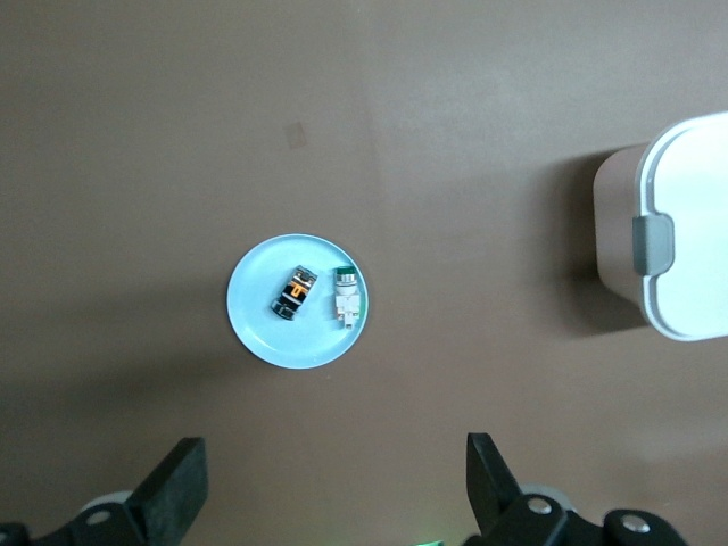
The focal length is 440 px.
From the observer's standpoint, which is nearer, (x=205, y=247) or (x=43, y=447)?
(x=205, y=247)

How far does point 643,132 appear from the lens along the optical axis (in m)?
0.59

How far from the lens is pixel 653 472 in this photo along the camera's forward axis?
68.9 centimetres

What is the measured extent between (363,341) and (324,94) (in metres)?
0.33

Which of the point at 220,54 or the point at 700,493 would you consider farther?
the point at 700,493

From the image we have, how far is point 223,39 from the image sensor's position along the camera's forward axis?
534 mm

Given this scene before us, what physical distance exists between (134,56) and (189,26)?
76 mm

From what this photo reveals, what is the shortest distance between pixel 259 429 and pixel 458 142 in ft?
1.60

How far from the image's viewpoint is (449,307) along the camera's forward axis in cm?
61.8

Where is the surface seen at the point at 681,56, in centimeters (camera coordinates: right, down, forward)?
(41.0, -28.9, 57.0)

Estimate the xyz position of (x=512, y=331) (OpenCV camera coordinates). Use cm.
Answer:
(20.7, 7.7, 63.0)

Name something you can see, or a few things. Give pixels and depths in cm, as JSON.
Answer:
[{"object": "blue plate", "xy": [259, 324], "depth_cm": 60.3}]

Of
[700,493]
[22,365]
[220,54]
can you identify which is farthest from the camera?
[700,493]

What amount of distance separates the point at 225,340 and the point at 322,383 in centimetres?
14.8

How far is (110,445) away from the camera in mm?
628

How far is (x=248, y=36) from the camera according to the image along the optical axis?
53.5 cm

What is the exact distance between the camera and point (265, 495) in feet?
2.16

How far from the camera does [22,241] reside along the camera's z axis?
56.6 cm
